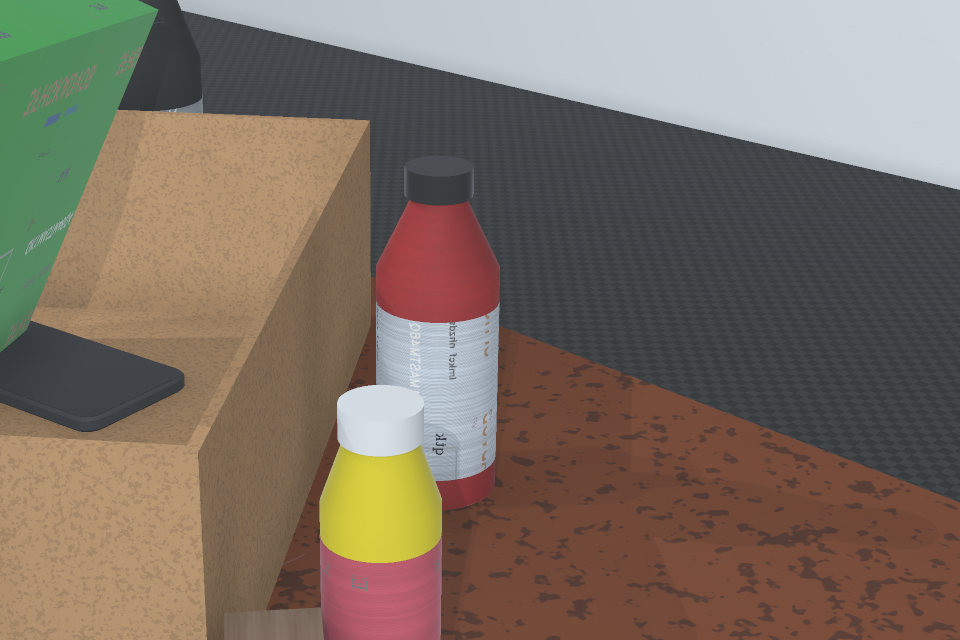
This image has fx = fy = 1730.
I want to know how far the bottle @ (380, 522) is from pixel (760, 75). Report lengths in centimeters. Just the number.
Answer: 373.7
Which sits closer to the camera, pixel (494, 272) or the bottle @ (380, 522), in this frame?
Answer: bottle @ (380, 522)
How far off is pixel (585, 519) from pixel (381, 525) (centimeters)? Just the number.
Answer: 20.6
the depth at pixel (585, 519) (centimeters)? Just the number.
Answer: 78.0
From where the camera stands, is pixel (760, 75) or pixel (93, 638) closer?
Answer: pixel (93, 638)
Pixel (398, 299) or pixel (381, 525), which one's closer?
Answer: pixel (381, 525)
